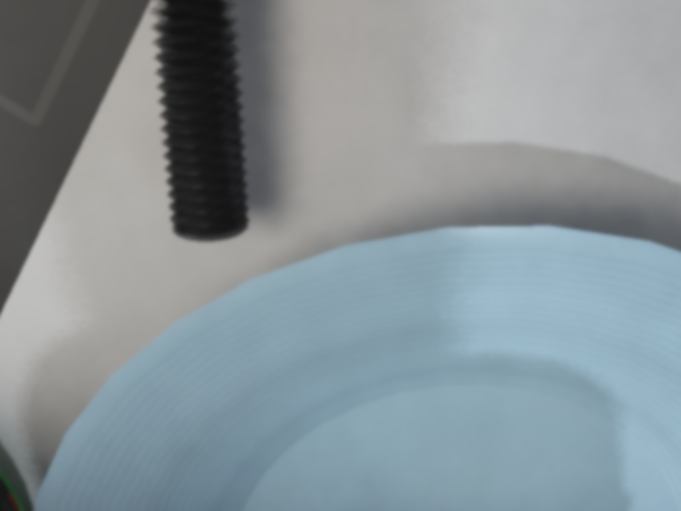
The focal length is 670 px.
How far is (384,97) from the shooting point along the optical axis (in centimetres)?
10.5

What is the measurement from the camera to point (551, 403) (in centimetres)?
12.1

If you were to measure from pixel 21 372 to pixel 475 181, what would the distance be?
0.089 meters

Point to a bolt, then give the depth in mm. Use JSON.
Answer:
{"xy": [197, 64], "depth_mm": 91}

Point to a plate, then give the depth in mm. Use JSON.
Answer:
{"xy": [464, 468], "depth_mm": 127}

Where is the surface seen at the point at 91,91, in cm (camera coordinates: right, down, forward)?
(-3.8, -2.5, 10.6)

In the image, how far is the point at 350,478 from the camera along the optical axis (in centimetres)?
12.9

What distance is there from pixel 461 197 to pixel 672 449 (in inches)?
2.45

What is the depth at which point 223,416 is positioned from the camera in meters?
0.114

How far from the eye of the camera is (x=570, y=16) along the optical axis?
0.100m

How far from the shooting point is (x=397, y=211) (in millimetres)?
112

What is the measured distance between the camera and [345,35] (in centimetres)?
10.1

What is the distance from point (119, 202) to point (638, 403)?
0.095 metres

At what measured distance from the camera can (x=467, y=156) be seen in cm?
10.8

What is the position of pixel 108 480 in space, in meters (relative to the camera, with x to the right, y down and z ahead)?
(-0.040, 0.039, 0.115)
